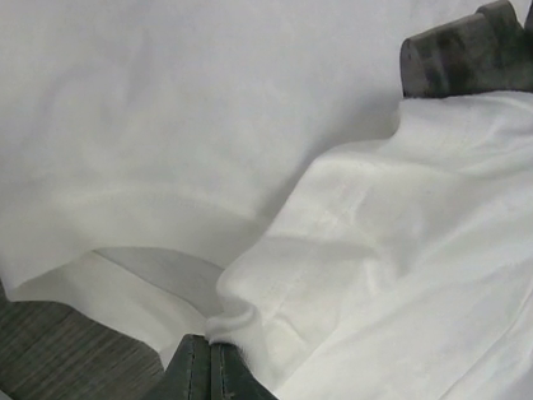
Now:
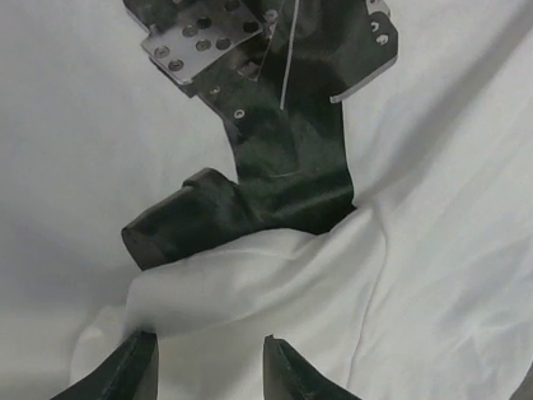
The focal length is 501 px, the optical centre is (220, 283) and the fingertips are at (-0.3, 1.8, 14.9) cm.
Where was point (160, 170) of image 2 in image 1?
out of view
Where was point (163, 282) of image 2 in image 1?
[416, 117]
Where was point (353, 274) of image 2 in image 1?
out of view
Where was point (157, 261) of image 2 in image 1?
[420, 85]
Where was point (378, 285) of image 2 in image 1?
out of view
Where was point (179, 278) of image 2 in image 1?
[433, 115]
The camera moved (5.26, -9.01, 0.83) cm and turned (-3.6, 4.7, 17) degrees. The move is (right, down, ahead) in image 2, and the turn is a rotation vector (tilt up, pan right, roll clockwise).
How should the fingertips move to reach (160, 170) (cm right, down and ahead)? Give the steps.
Match in image 1: out of view, so can't triangulate
Depth ≈ 15.4 cm
Right of the camera = (x - centre x) · depth / focal length = (160 - 220) · 15.4 / 501 = -1.8 cm
Down from the camera = (y - centre y) · depth / focal length = (170 - 283) · 15.4 / 501 = -3.5 cm
From the fingertips = (right, down, depth) - fingertips = (-1.8, -3.5, 15.4) - (-0.3, 1.8, 14.9) = (-1.5, -5.3, 0.5) cm
Would the fingertips close on that exact spot? no
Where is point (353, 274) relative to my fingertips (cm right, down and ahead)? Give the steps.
Match in image 1: out of view, so can't triangulate
Depth ≈ 17.3 cm
Right of the camera = (x - centre x) · depth / focal length = (353 - 220) · 17.3 / 501 = 4.6 cm
Down from the camera = (y - centre y) · depth / focal length = (274 - 283) · 17.3 / 501 = -0.3 cm
From the fingertips = (right, down, depth) - fingertips = (4.6, -0.3, 17.3) - (-0.3, 1.8, 14.9) = (4.9, -2.1, 2.4) cm
Would the fingertips close on that exact spot? no
